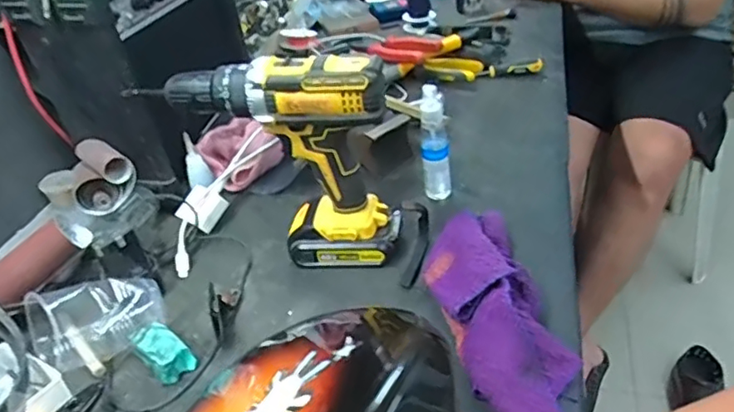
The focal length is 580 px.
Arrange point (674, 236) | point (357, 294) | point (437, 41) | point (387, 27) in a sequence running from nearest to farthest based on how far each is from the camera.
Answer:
point (357, 294), point (437, 41), point (387, 27), point (674, 236)

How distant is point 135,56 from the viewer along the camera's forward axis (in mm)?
752

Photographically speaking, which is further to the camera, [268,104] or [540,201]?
[540,201]

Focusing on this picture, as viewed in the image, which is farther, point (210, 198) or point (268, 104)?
point (210, 198)

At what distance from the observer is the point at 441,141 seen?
0.634 meters

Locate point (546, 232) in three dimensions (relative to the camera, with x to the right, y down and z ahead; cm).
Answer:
(18.3, 2.7, 58.4)

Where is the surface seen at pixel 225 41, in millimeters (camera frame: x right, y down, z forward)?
(-187, -219, 789)

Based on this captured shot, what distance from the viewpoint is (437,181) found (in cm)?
65.0

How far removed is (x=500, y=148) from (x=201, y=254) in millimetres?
379

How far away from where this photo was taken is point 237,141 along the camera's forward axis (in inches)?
30.28

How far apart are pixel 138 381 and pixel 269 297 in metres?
0.133

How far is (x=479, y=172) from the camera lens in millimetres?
683

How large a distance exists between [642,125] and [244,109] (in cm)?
87.4

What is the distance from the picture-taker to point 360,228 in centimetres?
57.4

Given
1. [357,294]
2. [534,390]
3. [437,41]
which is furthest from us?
[437,41]

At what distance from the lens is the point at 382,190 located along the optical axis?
750 mm

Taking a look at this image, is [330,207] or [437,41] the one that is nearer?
[330,207]

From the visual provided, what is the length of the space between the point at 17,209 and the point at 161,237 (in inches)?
6.15

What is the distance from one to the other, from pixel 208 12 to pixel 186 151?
0.659 feet

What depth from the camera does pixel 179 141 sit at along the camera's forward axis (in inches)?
26.79

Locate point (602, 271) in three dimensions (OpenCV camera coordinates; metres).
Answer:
(0.534, 0.148, 1.291)

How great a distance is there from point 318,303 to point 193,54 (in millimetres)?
407

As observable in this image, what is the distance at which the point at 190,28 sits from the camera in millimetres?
767
